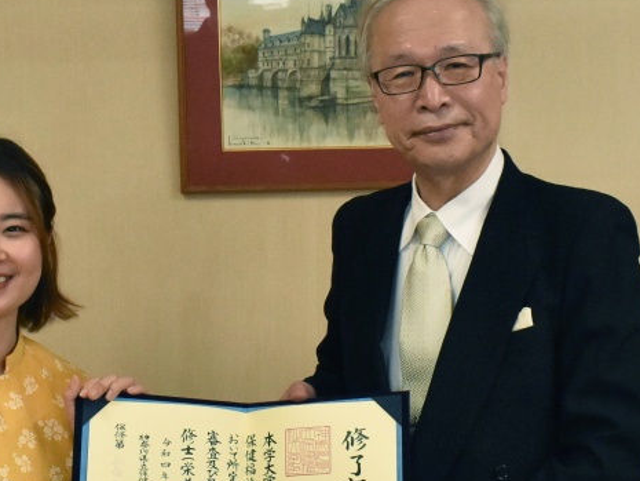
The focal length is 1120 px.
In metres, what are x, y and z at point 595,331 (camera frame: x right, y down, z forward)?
(0.39, 0.13, 1.62)

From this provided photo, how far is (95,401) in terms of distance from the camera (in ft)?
5.38

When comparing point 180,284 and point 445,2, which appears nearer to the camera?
point 445,2

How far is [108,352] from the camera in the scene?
2614 mm

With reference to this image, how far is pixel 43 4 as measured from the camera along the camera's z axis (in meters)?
2.59

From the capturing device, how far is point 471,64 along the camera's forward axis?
5.61 ft

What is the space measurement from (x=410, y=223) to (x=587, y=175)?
39.2 inches

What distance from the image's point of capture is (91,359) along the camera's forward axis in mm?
2611

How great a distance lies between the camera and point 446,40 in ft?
5.58

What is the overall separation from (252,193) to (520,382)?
1.13 metres

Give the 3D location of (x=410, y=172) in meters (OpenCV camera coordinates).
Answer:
(0.21, -0.15, 2.63)

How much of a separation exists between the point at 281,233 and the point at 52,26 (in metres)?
0.71

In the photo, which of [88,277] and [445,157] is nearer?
[445,157]

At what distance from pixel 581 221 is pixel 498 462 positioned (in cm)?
37

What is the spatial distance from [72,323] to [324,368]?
0.83m

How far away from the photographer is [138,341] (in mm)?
2617

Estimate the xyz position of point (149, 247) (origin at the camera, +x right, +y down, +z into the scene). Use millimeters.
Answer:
(-399, 16, 2610)

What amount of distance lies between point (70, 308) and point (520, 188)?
2.46ft

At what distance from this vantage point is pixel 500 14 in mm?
1786

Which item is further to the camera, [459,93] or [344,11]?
[344,11]

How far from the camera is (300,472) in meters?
1.64
